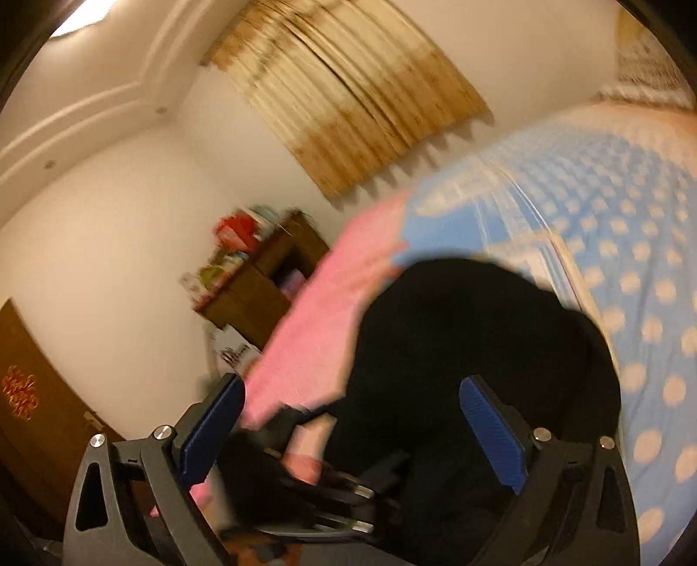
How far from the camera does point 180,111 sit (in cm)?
181.6

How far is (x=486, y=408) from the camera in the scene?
0.275 ft

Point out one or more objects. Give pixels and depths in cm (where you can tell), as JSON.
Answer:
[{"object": "jacket", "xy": [471, 348]}, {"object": "wooden cabinet", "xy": [262, 279], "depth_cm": 183.0}]

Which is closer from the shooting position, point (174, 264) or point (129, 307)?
point (129, 307)

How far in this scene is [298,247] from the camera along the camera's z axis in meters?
2.21

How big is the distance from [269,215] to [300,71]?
1379mm

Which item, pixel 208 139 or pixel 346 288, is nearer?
pixel 346 288

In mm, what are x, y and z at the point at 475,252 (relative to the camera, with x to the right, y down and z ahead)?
(247, -94, 494)

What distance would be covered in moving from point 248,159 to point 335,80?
1086 mm

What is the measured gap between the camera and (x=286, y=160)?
200.6 cm

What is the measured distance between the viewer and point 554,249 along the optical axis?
342 millimetres

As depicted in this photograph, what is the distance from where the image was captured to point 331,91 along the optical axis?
1.50 meters

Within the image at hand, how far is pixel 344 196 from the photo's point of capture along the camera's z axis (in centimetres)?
209.4

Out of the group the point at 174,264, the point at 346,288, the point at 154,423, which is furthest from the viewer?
the point at 174,264

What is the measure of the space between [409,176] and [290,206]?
1.09 meters

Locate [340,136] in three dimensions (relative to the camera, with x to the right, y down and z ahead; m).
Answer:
(-0.093, -1.199, 1.727)

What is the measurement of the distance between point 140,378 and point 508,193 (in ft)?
7.10

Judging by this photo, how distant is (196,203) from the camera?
2076 millimetres
